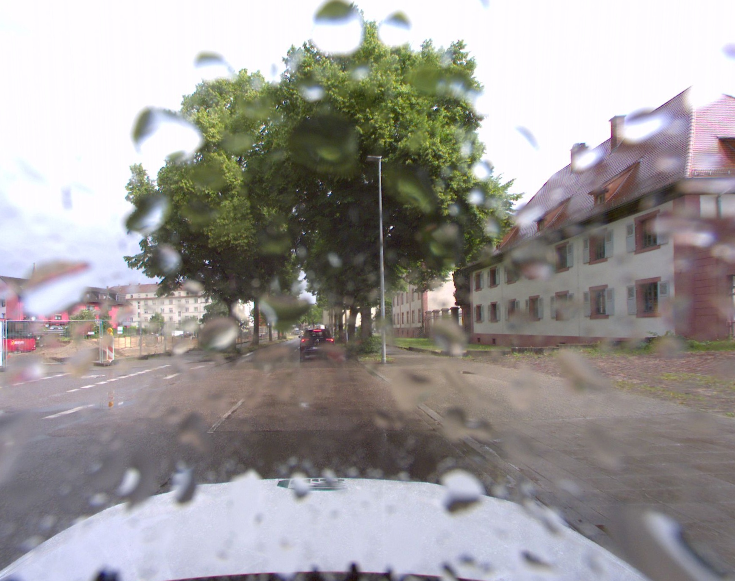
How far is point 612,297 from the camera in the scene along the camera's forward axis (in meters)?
23.1

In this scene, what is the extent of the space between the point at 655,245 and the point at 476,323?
2082 centimetres

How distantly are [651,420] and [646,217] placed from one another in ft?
58.4

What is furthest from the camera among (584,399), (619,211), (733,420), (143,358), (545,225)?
(545,225)

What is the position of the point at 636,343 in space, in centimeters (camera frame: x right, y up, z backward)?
(1054, -217, -1823)

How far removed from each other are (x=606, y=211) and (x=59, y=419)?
24757 mm

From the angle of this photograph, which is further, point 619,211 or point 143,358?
point 619,211

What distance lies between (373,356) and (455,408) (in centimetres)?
1290

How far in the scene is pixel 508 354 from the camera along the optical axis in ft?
59.1

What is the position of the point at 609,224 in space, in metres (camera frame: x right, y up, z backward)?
(12.09, 3.23, -23.57)

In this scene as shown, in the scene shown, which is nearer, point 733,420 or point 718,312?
point 733,420

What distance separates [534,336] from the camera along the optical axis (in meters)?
30.3

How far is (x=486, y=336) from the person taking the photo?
3816 centimetres

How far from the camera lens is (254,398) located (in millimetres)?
8474

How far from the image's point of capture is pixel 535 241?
97.9 feet

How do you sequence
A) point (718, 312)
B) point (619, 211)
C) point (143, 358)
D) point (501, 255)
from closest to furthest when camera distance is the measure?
point (718, 312) < point (143, 358) < point (619, 211) < point (501, 255)

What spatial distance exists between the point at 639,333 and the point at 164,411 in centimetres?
2161

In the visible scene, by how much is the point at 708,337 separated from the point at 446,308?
31943 millimetres

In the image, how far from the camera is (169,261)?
24359 mm

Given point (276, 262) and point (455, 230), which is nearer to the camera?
point (455, 230)

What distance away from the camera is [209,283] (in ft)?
82.8

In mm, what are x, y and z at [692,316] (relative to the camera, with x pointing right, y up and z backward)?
(12830, -1159, -18753)

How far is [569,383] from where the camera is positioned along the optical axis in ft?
32.0
